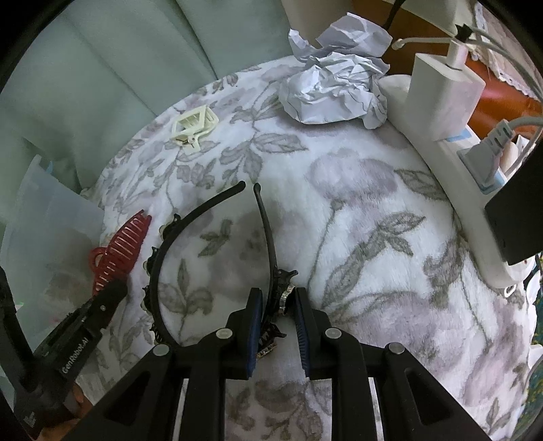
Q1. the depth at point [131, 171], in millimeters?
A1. about 256 millimeters

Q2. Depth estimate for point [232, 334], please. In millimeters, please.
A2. about 78 millimeters

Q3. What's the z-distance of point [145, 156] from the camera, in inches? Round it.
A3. about 10 inches

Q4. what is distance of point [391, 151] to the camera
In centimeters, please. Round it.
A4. about 13 centimeters

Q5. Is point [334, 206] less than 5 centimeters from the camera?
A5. no

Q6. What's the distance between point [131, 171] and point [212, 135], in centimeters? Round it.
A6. about 16 centimeters

